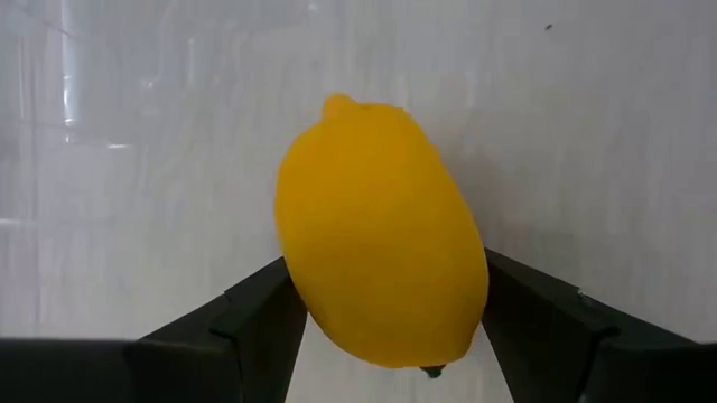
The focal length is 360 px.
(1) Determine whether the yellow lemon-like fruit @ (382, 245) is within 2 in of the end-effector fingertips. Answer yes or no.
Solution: Yes
